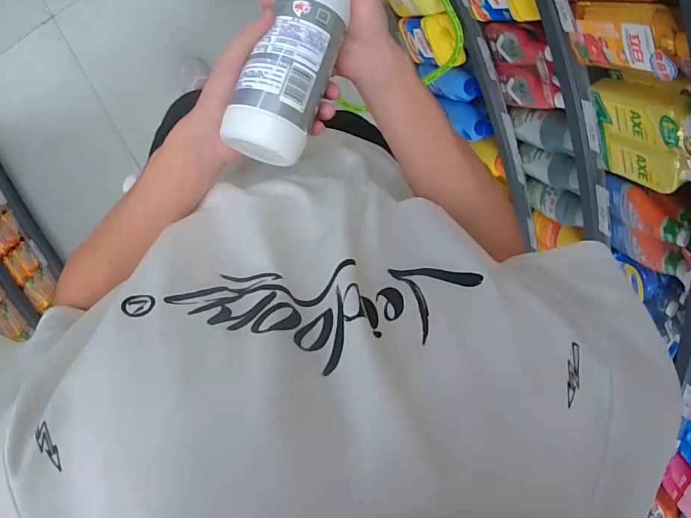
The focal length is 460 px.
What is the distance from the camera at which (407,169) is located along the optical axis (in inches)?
17.34

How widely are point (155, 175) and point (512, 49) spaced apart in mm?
839

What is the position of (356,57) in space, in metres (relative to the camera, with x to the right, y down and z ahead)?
(0.016, -0.183, 0.394)

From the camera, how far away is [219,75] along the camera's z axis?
14.16 inches

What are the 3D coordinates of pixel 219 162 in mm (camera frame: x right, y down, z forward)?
(-113, -88, 399)

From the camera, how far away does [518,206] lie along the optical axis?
1.27 meters

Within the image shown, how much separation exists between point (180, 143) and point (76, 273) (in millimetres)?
160

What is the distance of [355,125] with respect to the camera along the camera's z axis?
609 mm

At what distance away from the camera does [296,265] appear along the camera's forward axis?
0.30 metres

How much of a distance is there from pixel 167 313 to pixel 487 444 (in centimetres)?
18.3

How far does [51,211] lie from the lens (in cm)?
130.9

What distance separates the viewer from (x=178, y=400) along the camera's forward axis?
197 millimetres

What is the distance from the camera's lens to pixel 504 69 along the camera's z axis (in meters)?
0.97

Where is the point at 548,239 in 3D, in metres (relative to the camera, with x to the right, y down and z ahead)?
(0.562, -0.038, 1.172)

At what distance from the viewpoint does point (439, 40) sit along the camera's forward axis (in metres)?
1.12
